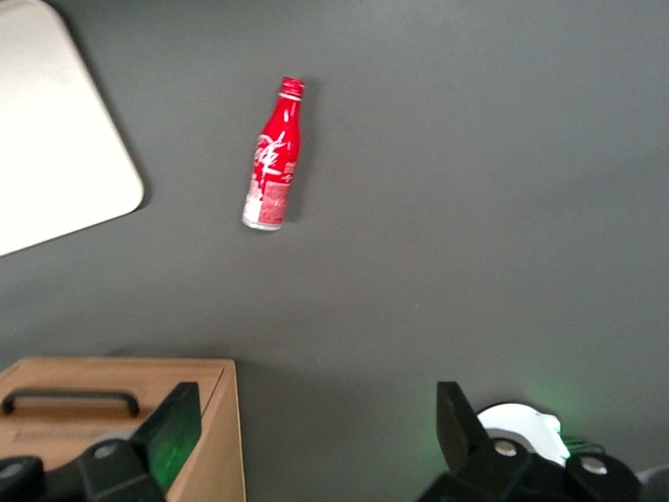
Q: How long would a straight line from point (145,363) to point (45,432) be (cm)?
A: Approximately 15.2 cm.
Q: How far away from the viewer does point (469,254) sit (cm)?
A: Depth: 57.9 cm.
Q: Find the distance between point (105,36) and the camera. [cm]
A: Close to 47.4 cm.
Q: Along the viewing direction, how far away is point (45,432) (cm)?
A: 47.0 cm from the camera.
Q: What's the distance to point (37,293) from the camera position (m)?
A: Somewhere near 0.572 m.
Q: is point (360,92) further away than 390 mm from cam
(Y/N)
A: Y
